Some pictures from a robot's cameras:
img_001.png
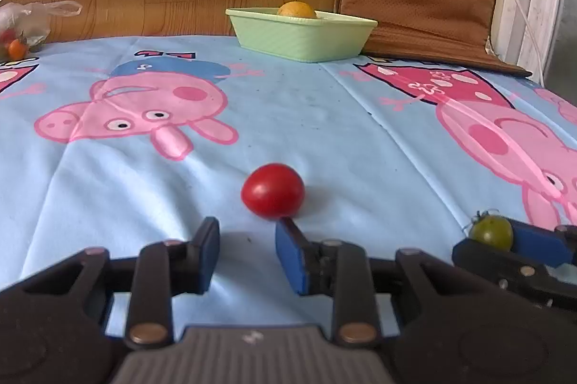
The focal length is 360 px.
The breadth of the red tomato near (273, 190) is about 3.0 centimetres.
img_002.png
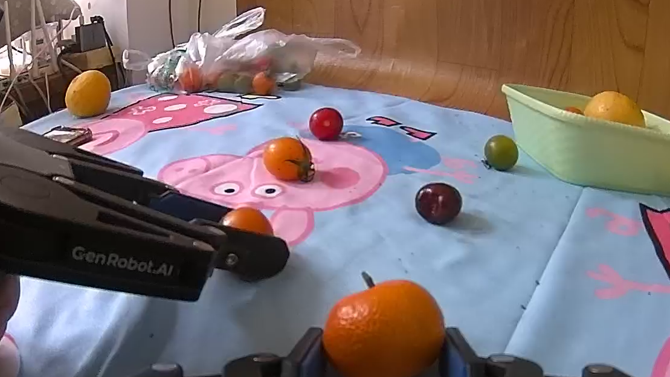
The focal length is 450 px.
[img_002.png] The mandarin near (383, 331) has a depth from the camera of 12.0 centimetres.
